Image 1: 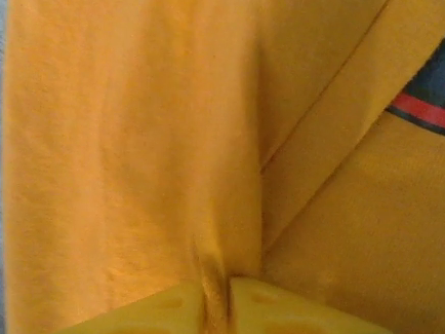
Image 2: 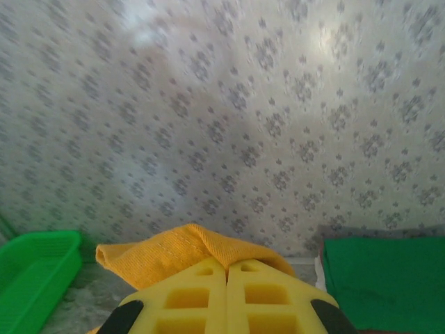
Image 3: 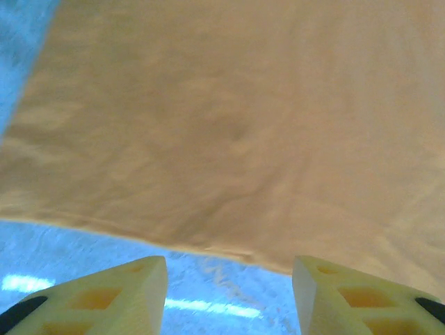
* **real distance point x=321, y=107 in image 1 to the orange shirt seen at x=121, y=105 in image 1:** 5.2 centimetres
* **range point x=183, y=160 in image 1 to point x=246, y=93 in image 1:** 2.6 centimetres
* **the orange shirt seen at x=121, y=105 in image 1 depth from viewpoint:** 10.3 centimetres
